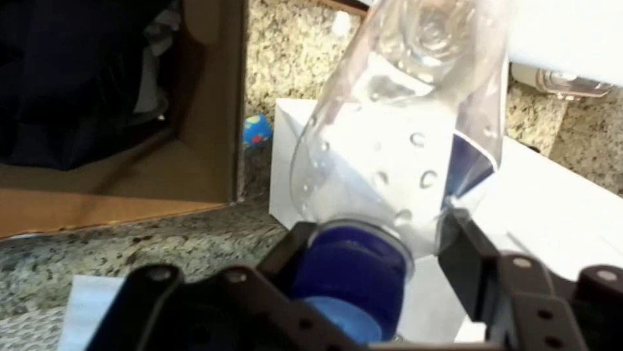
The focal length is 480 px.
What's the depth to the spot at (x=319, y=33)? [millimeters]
607

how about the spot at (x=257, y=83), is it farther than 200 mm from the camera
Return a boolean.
true

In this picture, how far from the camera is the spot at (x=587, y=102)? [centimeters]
90.5

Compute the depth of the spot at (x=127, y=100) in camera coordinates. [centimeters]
39.2

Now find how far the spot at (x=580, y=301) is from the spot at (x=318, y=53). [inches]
20.9

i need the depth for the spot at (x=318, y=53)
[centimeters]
61.7

